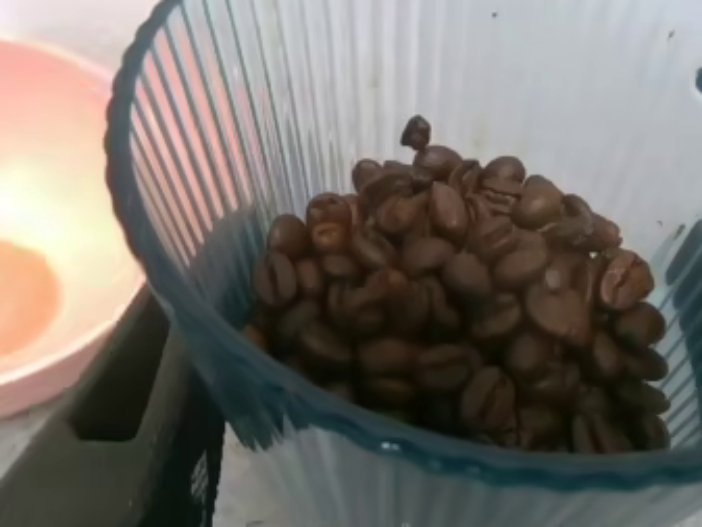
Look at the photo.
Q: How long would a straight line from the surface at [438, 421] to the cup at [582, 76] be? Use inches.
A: Estimated: 2.9 inches.
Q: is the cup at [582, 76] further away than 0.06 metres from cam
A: yes
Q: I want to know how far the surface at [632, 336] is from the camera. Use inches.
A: That's 4.4 inches.
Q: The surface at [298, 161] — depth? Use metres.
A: Maybe 0.131 metres.
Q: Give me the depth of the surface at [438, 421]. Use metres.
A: Roughly 0.104 metres.
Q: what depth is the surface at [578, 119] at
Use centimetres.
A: 13.5 centimetres or so.
